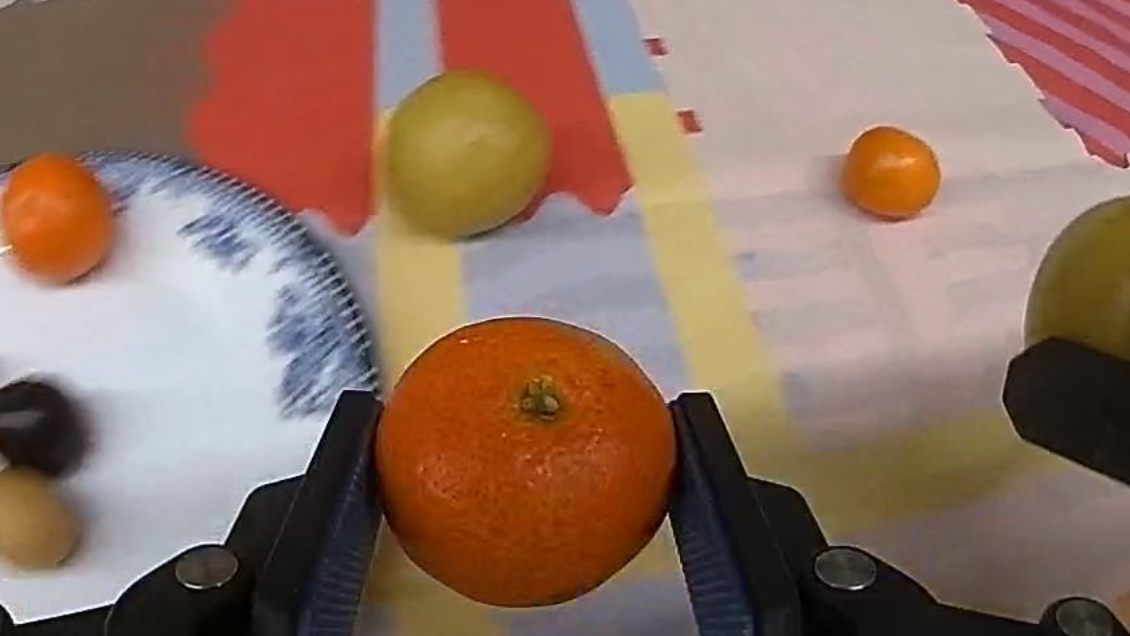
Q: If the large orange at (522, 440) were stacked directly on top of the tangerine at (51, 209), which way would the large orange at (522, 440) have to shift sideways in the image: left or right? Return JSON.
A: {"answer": "left"}
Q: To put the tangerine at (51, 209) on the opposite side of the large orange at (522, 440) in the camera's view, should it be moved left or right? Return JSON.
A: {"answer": "right"}
